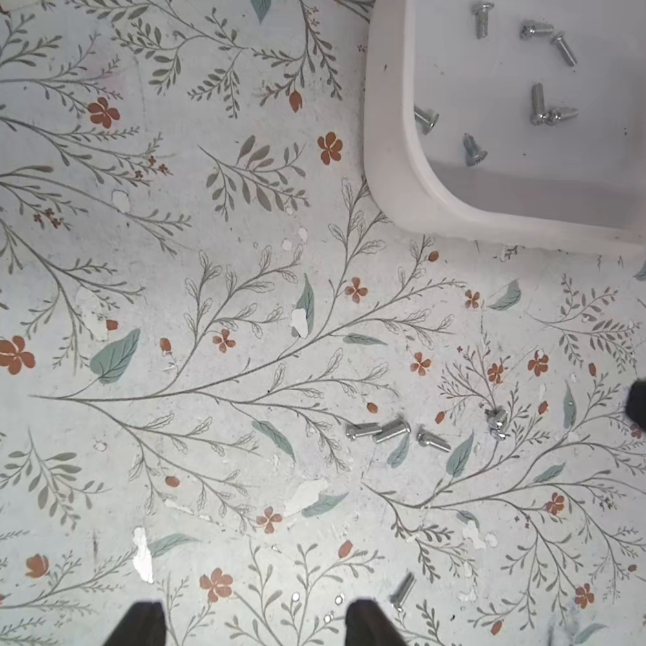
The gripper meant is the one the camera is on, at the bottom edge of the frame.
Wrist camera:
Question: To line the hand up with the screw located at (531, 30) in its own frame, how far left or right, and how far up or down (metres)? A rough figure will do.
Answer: The gripper should go 0.17 metres right and 0.15 metres up.

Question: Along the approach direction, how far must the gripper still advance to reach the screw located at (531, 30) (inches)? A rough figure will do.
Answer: Approx. 11 inches.

